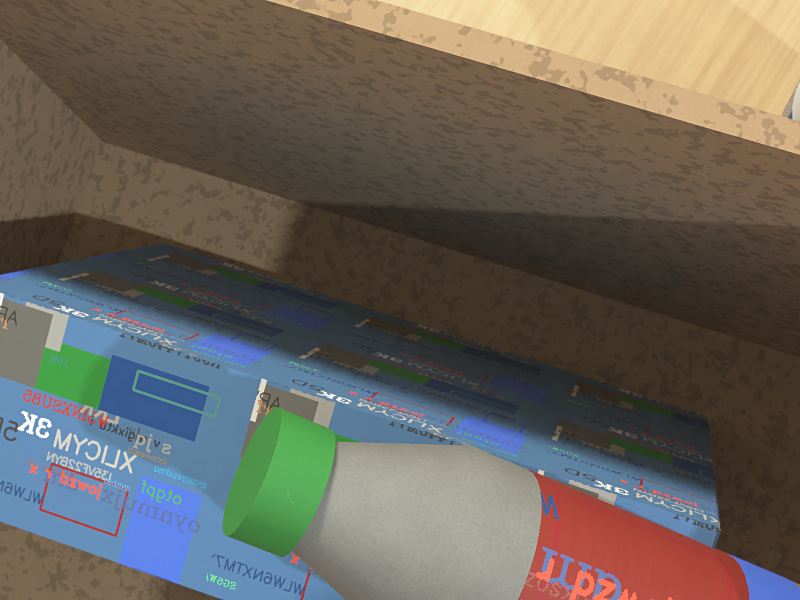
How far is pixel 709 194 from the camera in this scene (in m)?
0.367

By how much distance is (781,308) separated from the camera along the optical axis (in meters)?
0.461

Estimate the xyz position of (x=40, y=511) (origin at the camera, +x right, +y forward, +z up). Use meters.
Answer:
(-0.092, 0.391, -0.054)

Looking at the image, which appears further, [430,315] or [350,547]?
[430,315]

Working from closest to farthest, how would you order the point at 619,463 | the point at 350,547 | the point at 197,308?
the point at 350,547 → the point at 619,463 → the point at 197,308

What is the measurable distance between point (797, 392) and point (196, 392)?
0.771 feet

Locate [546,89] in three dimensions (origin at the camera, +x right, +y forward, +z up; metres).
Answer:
(0.032, 0.330, 0.046)

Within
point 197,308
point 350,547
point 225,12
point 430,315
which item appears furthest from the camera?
point 430,315

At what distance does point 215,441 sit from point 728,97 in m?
0.257

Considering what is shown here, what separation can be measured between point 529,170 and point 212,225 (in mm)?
182

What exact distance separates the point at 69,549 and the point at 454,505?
25.0 cm

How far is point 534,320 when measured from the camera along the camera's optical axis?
535 mm

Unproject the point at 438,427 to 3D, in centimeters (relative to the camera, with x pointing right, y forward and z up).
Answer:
(1.0, 37.9, -3.2)

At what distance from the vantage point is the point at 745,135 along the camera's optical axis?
319 millimetres

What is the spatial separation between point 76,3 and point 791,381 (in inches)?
10.84

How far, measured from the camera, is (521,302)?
1.760 ft

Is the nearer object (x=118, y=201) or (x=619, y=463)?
(x=619, y=463)

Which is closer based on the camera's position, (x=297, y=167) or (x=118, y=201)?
(x=297, y=167)

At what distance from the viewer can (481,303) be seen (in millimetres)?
538

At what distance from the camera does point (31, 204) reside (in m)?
0.515

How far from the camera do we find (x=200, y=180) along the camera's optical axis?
555 millimetres

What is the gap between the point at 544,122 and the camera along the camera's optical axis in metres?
0.354

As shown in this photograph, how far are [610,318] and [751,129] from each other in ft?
0.715
